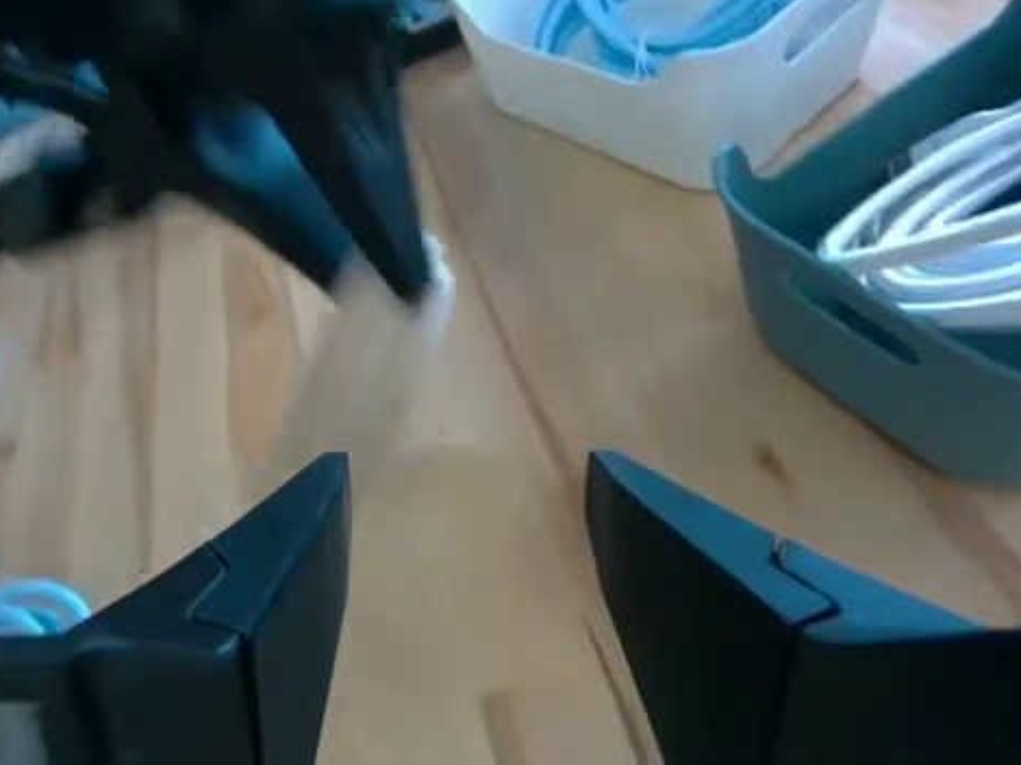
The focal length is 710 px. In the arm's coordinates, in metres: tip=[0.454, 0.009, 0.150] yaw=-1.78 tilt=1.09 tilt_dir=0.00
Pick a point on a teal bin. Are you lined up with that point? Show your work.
Teal bin: pixel (993, 403)
Spot straight below the gripper: (634, 723)
Error right in the image ≈ 0.112 m
Error up in the image ≈ 0.058 m
Image right, in the arm's axes = (cos(yaw), sin(yaw)) = (cos(-1.78), sin(-1.78)) = (-0.208, -0.978)
Image up, in the arm's axes = (-sin(yaw), cos(yaw)) = (0.978, -0.208)
Move = error right * image right + error up * image up = 0.112 * (-0.208, -0.978) + 0.058 * (0.978, -0.208) = (0.033, -0.122) m
Target = tip + move = (0.454, 0.009) + (0.033, -0.122) = (0.487, -0.113) m
Distance to move = sqrt(0.033^2 + (-0.122)^2) = 0.126 m
Lined up (within 0.02 m)? 0.126 >= 0.02, so no
